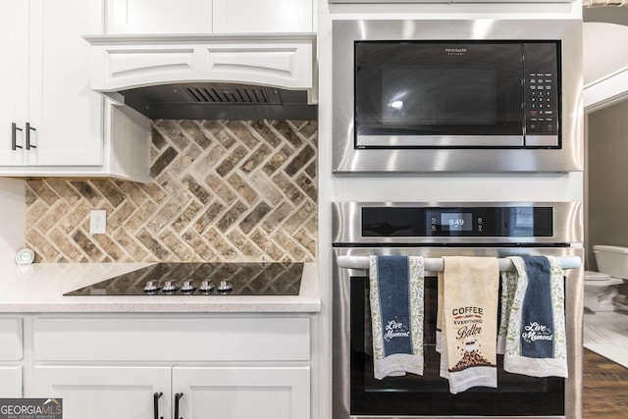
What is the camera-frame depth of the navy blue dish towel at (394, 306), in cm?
109.9
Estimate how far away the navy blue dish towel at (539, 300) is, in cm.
109.5
